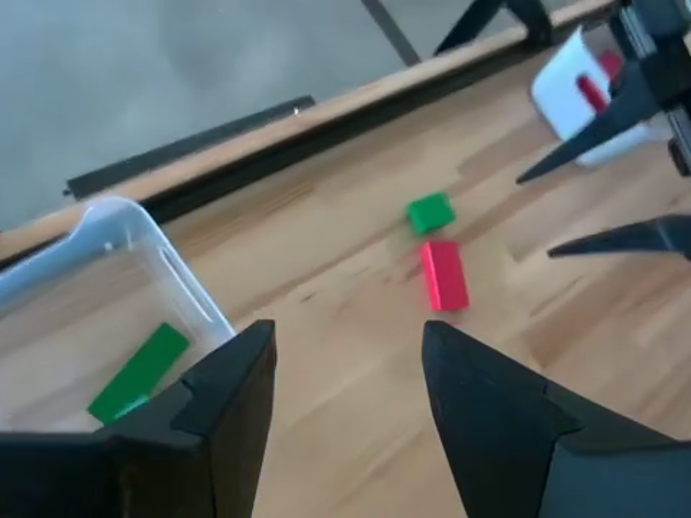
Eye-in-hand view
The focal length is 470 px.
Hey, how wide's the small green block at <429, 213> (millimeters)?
It's about 42 mm across.

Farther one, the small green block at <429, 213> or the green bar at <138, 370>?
The more distant is the small green block.

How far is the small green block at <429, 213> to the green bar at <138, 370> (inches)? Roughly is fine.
Somewhere around 11 in.

